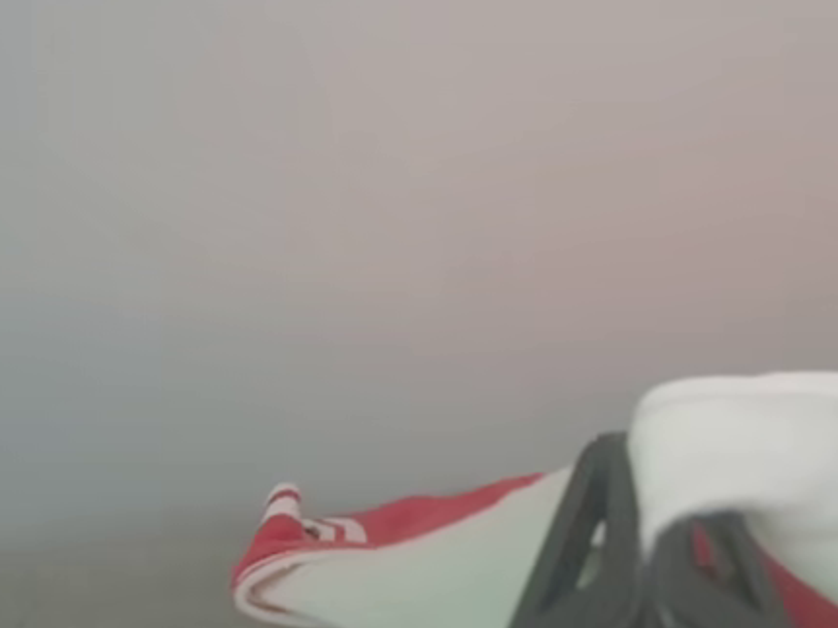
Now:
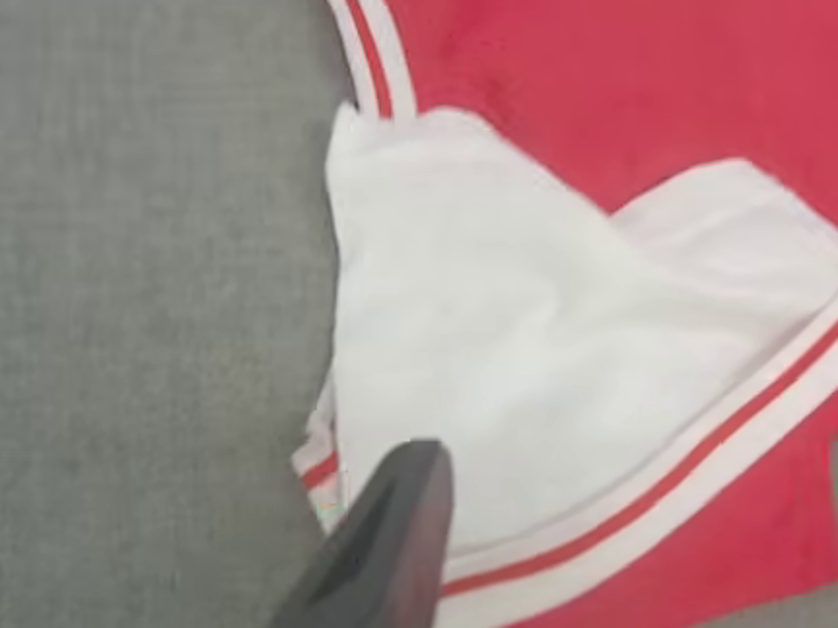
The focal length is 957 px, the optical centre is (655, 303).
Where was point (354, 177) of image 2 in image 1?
out of view
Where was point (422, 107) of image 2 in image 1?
out of view
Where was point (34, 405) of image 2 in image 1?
out of view
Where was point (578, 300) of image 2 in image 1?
out of view
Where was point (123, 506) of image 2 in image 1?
out of view
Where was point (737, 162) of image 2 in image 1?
out of view
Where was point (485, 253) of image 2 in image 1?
out of view
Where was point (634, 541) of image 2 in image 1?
out of view
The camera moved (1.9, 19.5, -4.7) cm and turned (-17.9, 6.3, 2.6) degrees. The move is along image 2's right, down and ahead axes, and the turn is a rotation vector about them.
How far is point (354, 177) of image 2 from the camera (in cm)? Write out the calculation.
In image 1: out of view, so can't triangulate
Estimated depth ≈ 23.0 cm
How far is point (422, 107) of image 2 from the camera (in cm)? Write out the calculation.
In image 1: out of view, so can't triangulate
Estimated depth ≈ 24.6 cm
